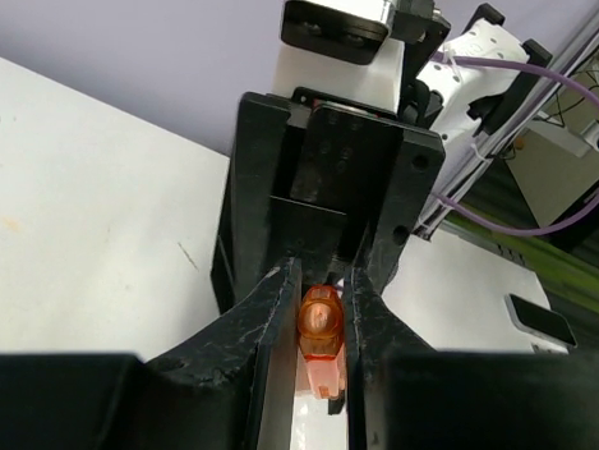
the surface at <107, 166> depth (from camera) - 65.4 cm.
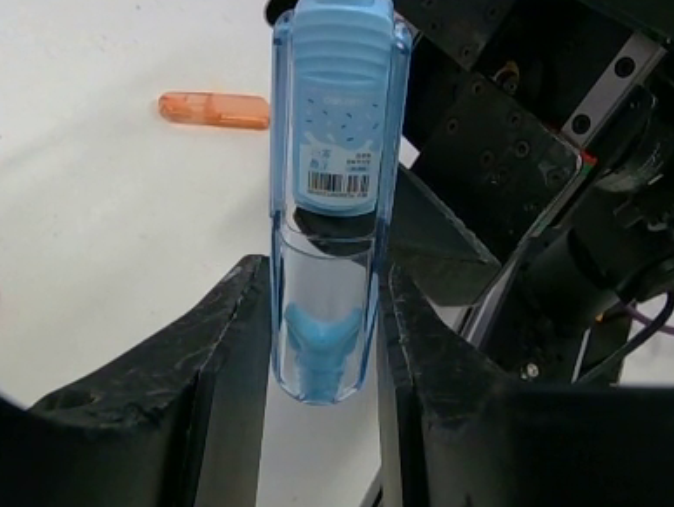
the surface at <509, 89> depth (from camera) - 22.2 cm.
